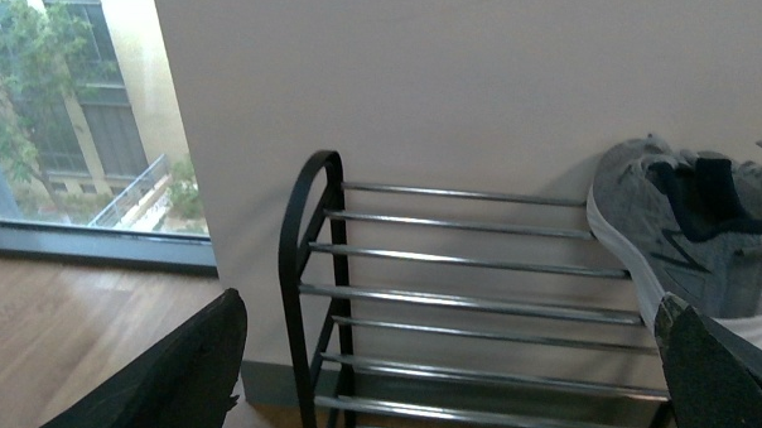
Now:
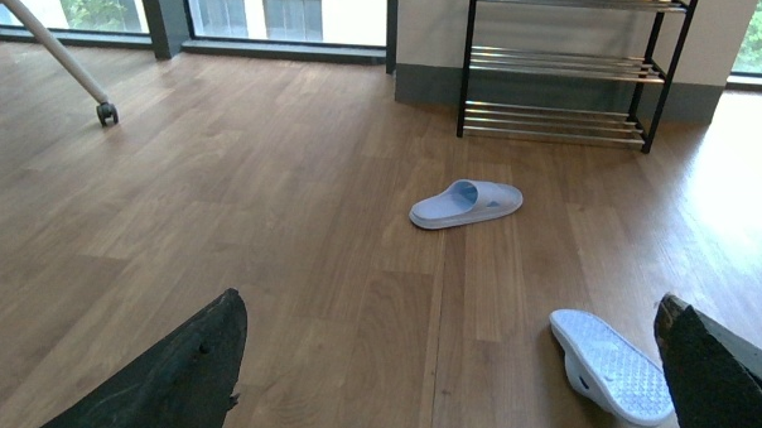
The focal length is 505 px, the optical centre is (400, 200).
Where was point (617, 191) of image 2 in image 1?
hidden
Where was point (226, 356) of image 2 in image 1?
on the gripper
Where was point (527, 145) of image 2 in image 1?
hidden
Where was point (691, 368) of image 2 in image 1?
on the gripper
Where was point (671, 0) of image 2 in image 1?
hidden
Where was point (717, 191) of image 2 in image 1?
hidden
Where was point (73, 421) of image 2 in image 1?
on the gripper
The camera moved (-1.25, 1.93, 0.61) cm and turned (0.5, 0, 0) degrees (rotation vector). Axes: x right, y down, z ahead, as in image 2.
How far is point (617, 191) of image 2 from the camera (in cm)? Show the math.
In image 1: hidden, so can't triangulate
Depth by eye ≈ 109.1 cm
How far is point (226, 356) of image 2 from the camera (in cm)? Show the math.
In image 1: it moves with the camera, so can't triangulate
Depth by eye ≈ 8.9 cm
